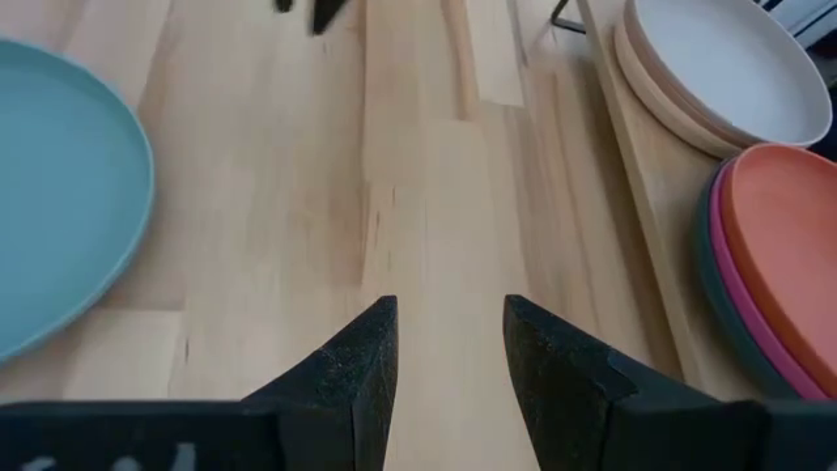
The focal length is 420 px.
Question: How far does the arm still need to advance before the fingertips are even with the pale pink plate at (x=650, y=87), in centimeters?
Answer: 23.0

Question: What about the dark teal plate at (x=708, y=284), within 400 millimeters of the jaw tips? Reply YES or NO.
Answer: YES

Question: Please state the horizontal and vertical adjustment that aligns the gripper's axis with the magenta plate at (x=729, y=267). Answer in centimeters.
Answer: 15.6 right; 3.8 down

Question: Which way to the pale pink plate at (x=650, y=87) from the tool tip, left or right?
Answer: right

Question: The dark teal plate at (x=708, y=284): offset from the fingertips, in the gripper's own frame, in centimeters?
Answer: 15.5 right; 5.3 down; 11.8 forward

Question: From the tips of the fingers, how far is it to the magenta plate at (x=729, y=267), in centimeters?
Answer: 19.4

